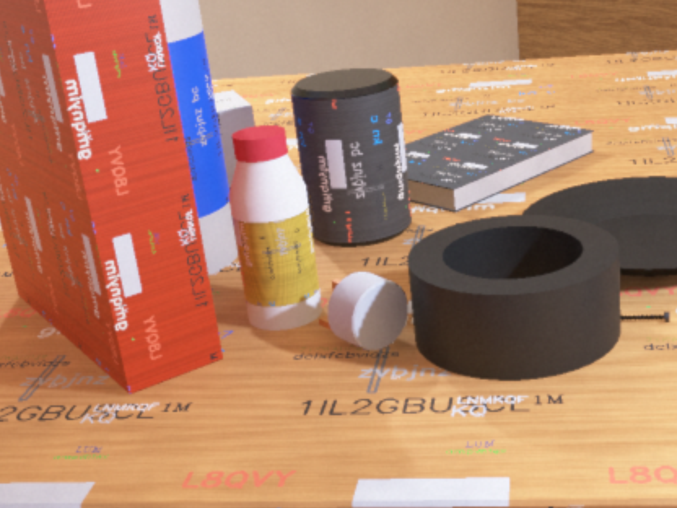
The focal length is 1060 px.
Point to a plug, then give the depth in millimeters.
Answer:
[366, 310], 570 millimeters

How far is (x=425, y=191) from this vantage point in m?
0.796

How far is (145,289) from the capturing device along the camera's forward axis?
0.560m

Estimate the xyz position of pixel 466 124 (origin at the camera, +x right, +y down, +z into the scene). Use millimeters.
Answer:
(113, -114, 930)

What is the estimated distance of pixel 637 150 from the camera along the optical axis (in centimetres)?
86.7

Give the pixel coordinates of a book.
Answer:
(487, 158)

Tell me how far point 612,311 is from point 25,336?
1.155 ft

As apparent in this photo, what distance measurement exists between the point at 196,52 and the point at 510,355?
0.293 metres

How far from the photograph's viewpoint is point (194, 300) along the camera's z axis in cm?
57.7

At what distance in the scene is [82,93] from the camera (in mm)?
516

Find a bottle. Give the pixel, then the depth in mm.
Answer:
[272, 232], 601 mm

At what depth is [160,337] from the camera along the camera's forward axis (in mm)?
572

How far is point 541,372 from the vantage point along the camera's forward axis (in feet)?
1.742

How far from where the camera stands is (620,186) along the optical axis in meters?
0.740

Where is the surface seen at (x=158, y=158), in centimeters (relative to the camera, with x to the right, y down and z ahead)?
(-9.1, -4.8, 54.6)

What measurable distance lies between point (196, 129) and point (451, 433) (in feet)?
0.958

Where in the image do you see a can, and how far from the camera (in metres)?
[352, 155], 0.706 metres
